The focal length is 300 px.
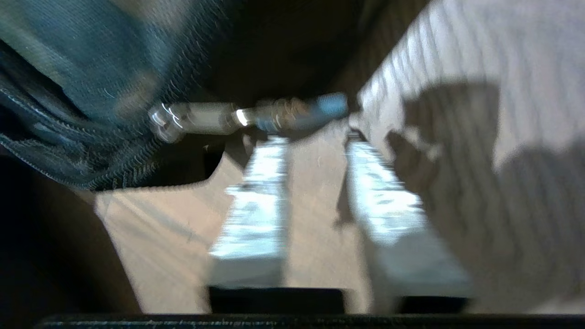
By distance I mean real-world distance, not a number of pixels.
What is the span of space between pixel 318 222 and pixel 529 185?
0.565 ft

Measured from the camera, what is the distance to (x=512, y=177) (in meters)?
0.222

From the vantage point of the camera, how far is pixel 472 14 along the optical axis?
20.2cm

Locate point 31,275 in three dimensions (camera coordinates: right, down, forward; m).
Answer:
(-0.307, 0.130, 0.343)

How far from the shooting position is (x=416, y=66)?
22.4 cm

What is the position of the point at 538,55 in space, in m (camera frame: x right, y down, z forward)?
(0.166, -0.075, 0.197)

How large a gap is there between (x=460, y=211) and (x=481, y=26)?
14.1cm

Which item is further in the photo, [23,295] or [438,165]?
[23,295]

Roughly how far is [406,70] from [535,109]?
93 mm

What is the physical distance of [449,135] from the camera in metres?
0.230

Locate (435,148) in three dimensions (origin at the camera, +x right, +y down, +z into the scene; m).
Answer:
(0.114, -0.013, 0.236)

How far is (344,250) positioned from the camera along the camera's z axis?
286 mm

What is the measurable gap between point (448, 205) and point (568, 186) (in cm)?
8.0

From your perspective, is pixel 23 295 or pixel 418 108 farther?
pixel 23 295

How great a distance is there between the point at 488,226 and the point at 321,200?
0.140 metres

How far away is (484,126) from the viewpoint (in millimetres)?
220

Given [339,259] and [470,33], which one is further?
[339,259]

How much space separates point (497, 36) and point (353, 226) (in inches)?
7.34

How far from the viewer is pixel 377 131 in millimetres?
247

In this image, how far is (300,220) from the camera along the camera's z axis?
0.291m

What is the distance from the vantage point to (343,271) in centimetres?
29.0
